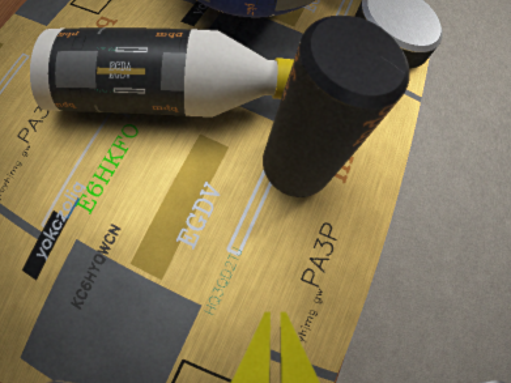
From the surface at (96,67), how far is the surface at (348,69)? 16.4 centimetres
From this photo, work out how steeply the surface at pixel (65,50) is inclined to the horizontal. 10°
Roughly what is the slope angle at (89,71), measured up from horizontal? 38°
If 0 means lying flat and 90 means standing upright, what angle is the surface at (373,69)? 0°
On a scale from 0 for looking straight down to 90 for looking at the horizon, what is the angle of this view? 19°
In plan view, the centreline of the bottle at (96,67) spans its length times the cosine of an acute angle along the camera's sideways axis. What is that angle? 0°
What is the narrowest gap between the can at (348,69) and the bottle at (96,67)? 1.4 centimetres
